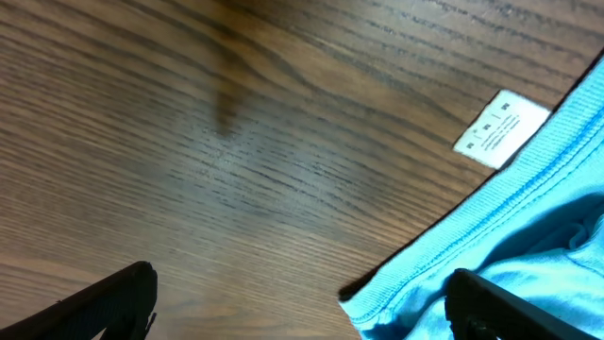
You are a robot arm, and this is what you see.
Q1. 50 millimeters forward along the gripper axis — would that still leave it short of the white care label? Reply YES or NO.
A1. NO

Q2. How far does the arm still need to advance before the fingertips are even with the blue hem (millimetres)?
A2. 45 millimeters

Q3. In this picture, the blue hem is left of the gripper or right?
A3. right

